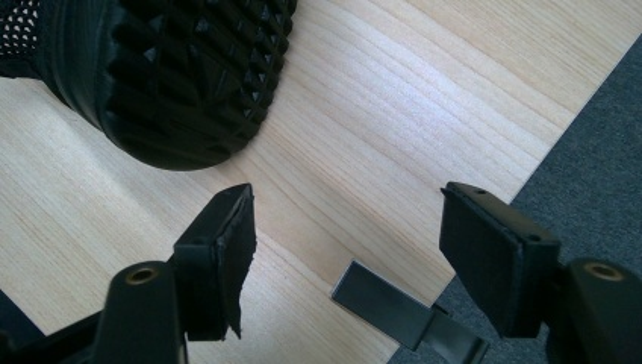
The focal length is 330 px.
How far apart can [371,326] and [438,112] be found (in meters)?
0.11

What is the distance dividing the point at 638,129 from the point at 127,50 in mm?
1128

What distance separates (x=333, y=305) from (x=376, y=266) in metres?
0.03

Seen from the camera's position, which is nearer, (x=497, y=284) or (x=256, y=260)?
(x=497, y=284)

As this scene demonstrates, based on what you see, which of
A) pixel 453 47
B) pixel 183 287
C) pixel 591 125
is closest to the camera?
pixel 183 287

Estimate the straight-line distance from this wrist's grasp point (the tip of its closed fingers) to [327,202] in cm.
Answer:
5.2

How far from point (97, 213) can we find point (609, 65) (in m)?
0.27

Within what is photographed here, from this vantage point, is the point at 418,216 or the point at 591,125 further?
the point at 591,125

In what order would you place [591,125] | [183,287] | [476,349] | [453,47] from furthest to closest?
[591,125] → [453,47] → [476,349] → [183,287]

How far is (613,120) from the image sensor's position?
831 millimetres

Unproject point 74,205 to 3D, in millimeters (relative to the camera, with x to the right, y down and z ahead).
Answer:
(-128, 12, 170)

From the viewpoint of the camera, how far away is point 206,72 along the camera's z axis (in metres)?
0.12

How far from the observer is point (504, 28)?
17.1cm

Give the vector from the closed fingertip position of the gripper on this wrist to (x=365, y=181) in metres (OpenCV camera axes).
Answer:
(0.014, -0.007, 0.052)

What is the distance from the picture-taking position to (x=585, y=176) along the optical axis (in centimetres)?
81.7

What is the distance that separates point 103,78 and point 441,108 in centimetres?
14.4

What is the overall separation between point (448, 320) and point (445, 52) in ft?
0.44

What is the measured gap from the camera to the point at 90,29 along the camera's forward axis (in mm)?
92

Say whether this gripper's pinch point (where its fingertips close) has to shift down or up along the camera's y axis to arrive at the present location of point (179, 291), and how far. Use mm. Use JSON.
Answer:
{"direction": "down", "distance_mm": 17}

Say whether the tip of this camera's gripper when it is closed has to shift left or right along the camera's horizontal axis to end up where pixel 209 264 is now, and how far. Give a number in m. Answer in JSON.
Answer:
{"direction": "left", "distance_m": 0.032}

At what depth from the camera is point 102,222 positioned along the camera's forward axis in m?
0.17

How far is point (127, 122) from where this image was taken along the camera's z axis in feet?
0.34

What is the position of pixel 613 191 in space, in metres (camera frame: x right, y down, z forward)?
(0.725, 0.025, 0.807)

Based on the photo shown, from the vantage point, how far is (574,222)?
0.80 metres

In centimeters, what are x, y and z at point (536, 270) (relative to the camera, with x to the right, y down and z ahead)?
(4.5, 1.8, 6.7)

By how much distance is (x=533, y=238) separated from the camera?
6.9cm

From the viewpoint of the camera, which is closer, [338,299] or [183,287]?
[183,287]
